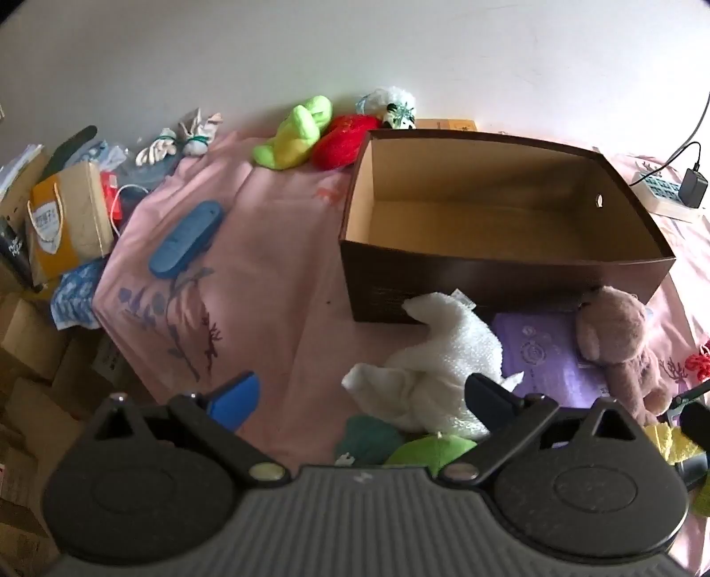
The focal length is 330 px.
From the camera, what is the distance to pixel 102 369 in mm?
812

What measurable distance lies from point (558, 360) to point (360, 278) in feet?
0.550

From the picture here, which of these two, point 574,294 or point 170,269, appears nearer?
point 574,294

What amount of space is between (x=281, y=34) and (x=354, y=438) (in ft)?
2.190

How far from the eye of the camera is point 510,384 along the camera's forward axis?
0.629 feet

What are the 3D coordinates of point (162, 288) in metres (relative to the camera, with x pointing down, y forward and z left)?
(-0.009, 0.400, 0.285)

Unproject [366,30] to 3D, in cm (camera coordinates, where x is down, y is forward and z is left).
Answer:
(-48.0, 45.8, -0.1)

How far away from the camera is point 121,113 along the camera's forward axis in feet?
1.921

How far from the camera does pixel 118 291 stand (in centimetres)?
41.4

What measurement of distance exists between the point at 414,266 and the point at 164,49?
74.3 centimetres

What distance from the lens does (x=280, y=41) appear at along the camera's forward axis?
1.587 ft

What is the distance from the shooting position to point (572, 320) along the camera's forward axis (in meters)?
0.236

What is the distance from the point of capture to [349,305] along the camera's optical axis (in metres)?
0.339

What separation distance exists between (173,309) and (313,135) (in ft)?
1.139

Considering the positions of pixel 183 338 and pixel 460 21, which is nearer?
pixel 183 338

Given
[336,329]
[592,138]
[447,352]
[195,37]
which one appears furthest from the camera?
[592,138]

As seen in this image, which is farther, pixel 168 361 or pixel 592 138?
pixel 592 138

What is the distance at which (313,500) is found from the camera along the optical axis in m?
0.051

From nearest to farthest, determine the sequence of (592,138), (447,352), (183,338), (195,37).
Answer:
1. (447,352)
2. (183,338)
3. (195,37)
4. (592,138)

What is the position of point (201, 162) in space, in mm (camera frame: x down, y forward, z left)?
(-276, 588, 342)

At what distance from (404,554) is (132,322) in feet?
1.641

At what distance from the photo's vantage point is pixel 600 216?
344mm

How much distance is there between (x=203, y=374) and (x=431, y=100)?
62.5cm
